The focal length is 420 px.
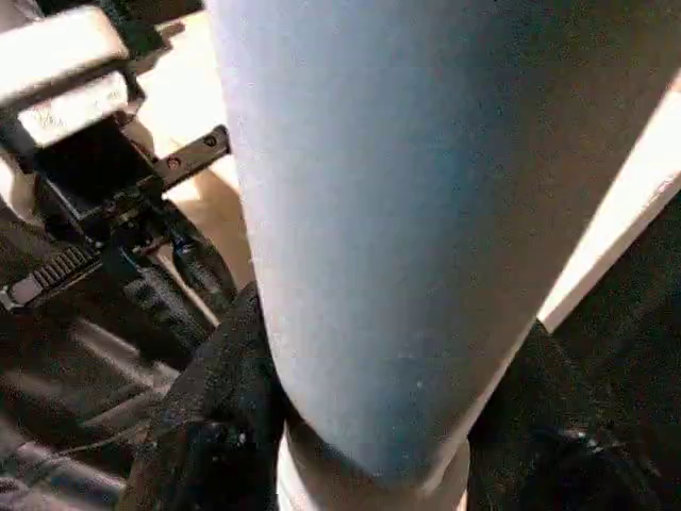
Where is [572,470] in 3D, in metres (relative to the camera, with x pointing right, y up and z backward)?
(0.036, -0.033, -0.065)

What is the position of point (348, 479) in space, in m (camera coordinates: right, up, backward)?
(0.002, -0.047, -0.088)

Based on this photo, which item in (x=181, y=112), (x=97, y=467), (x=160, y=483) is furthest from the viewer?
(x=181, y=112)

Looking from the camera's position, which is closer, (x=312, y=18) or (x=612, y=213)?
(x=312, y=18)

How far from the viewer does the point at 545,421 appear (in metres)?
0.072

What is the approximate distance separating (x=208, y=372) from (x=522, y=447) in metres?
0.058

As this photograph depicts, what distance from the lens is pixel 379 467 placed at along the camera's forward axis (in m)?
0.083

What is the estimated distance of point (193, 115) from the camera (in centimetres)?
37.5

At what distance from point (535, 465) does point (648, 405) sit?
0.577ft

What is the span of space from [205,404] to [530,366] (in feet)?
0.197

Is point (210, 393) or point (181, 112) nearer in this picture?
point (210, 393)

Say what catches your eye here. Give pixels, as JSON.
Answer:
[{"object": "tube", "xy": [371, 213]}]

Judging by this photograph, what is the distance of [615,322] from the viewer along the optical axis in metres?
0.229

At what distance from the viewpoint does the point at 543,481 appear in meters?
0.069

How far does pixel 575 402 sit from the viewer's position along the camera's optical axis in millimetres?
71

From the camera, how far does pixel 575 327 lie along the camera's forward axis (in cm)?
22.8

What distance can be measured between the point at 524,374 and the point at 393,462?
30mm

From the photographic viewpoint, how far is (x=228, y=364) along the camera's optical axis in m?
0.079
